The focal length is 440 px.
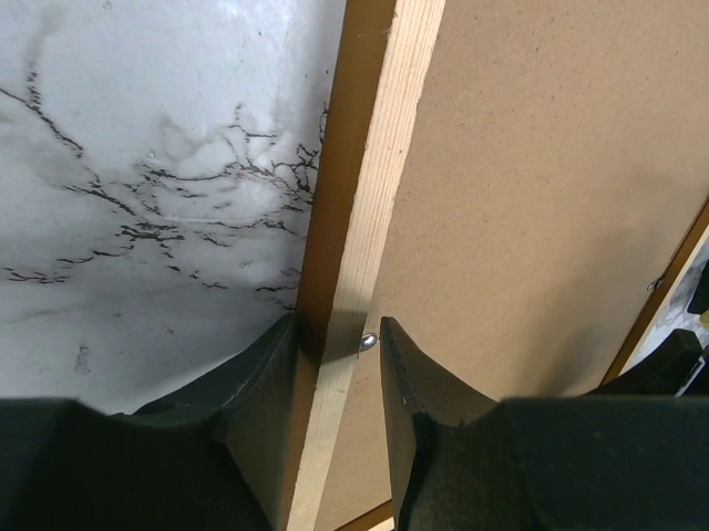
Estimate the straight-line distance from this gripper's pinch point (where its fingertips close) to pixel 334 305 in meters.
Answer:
0.019

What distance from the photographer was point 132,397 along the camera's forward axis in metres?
0.130

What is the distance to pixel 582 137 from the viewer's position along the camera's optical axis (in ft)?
0.626

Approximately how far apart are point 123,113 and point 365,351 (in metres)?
0.114

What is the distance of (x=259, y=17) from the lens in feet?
0.327

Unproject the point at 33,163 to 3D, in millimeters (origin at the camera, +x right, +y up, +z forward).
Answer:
(-67, 22, 89)

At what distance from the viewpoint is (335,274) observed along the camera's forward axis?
0.422 ft

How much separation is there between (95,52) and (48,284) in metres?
0.054

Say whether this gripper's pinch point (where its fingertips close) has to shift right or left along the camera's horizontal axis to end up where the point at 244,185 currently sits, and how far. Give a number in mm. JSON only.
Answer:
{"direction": "left", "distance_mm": 24}

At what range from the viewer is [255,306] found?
0.458ft

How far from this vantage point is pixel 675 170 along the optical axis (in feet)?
0.881

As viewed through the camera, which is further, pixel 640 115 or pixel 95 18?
pixel 640 115

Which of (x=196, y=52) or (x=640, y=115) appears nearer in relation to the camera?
(x=196, y=52)

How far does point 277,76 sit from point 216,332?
0.253 feet

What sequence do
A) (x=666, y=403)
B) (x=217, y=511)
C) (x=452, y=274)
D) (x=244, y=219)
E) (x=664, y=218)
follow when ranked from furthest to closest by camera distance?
(x=664, y=218), (x=452, y=274), (x=244, y=219), (x=217, y=511), (x=666, y=403)

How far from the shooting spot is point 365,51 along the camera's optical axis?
108 millimetres

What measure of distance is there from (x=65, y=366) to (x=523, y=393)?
0.267 m

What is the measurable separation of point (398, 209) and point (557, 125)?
8.4cm

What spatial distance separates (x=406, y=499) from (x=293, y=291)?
0.080m

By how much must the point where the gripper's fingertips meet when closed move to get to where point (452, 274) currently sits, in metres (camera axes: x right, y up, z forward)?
(0.046, 0.017, 0.032)

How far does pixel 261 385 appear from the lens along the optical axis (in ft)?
0.310

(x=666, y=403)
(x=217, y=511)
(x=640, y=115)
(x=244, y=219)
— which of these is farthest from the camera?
(x=640, y=115)

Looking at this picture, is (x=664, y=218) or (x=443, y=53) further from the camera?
(x=664, y=218)

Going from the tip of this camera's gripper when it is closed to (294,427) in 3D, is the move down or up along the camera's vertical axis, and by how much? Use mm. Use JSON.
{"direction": "down", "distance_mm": 39}

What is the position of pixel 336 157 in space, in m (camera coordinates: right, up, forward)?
(-0.006, 0.032, 0.121)

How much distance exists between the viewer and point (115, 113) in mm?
93

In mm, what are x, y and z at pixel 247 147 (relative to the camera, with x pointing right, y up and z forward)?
(-29, 32, 113)
